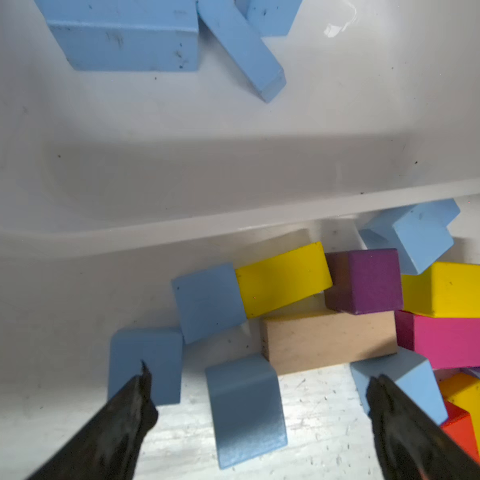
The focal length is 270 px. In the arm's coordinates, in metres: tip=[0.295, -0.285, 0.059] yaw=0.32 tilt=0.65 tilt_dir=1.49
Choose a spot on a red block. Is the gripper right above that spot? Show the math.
Red block: at (457, 427)
Going straight down, the gripper lands at: (230, 348)
Error right in the picture: about 0.112 m
Error up in the picture: about -0.037 m
Picture right, in the arm's axes = (cos(yaw), sin(yaw)) = (cos(0.32), sin(0.32)) = (0.949, 0.315)
Picture up, in the arm's axes = (-sin(yaw), cos(yaw)) = (-0.315, 0.949)
Move = error right * picture right + error up * picture up = 0.112 * (0.949, 0.315) + (-0.037) * (-0.315, 0.949) = (0.118, 0.000) m
Goal = tip + move = (0.295, -0.285) + (0.118, 0.000) = (0.413, -0.285) m
Distance to move = sqrt(0.118^2 + 0.000^2) = 0.118 m
Lined up (within 0.02 m)? 0.118 >= 0.02, so no
